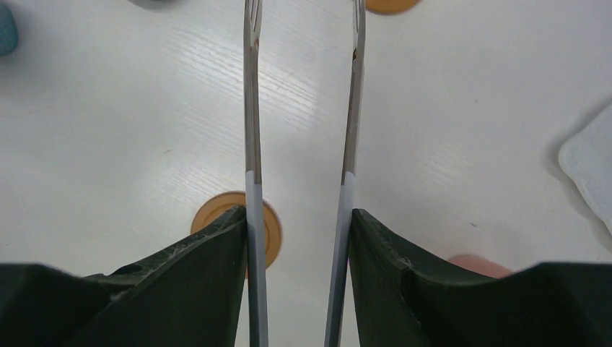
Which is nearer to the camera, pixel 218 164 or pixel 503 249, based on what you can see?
pixel 218 164

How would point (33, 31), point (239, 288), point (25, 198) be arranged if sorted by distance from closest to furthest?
point (239, 288), point (33, 31), point (25, 198)

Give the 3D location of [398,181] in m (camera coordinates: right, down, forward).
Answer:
(0.096, 0.010, 0.315)

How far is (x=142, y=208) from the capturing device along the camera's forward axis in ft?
1.018

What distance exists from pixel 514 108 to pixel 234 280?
322 millimetres

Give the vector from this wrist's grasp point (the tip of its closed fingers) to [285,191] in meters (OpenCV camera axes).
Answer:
(-0.016, 0.001, 0.163)

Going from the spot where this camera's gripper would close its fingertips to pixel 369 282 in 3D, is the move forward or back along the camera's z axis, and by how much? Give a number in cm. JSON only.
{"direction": "back", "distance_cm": 5.0}

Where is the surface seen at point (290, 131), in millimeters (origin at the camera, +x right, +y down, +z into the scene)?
(-13, -39, 304)

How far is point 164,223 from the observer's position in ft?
1.027

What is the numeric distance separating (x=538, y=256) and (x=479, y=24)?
0.816ft

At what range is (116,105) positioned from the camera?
0.296m

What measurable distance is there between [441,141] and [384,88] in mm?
78

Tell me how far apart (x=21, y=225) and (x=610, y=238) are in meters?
0.612

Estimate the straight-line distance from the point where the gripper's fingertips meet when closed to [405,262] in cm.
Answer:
7.6

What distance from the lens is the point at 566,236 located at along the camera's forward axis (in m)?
0.328

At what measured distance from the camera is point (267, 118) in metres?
0.302

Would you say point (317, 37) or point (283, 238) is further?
point (283, 238)

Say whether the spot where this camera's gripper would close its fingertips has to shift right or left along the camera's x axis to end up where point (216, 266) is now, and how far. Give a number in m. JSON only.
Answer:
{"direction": "left", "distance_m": 0.023}

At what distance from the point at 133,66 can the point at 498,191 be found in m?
0.382

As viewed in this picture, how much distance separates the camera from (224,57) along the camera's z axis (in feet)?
0.961

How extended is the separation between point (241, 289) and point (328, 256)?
208 mm

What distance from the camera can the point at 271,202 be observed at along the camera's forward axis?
313 mm

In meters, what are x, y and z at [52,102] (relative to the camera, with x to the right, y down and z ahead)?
(-0.240, -0.067, 0.293)

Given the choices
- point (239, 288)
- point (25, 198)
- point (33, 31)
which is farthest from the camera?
point (25, 198)

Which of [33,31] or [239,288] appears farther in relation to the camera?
[33,31]

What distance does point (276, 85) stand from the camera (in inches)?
11.73

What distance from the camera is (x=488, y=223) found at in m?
0.323
